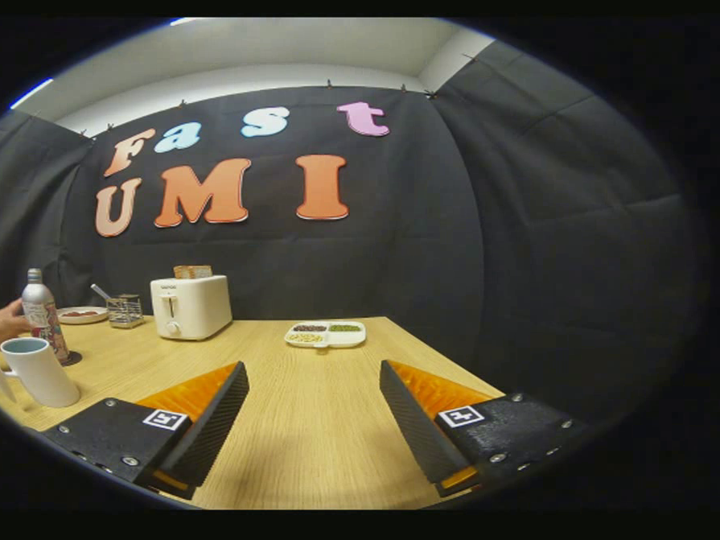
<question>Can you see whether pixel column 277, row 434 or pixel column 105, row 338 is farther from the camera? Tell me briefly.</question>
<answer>Pixel column 105, row 338 is further.</answer>
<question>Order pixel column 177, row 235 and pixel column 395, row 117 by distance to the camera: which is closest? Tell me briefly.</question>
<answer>Pixel column 177, row 235 sits closer.</answer>
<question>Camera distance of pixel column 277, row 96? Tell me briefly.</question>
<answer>That's 29.9 inches.</answer>
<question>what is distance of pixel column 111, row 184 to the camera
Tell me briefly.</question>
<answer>It's roughly 25.8 inches from the lens.</answer>
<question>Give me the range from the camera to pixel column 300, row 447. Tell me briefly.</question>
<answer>It's roughly 6.3 inches from the lens.</answer>
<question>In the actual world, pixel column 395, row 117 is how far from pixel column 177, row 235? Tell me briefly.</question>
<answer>Around 36.0 inches.</answer>
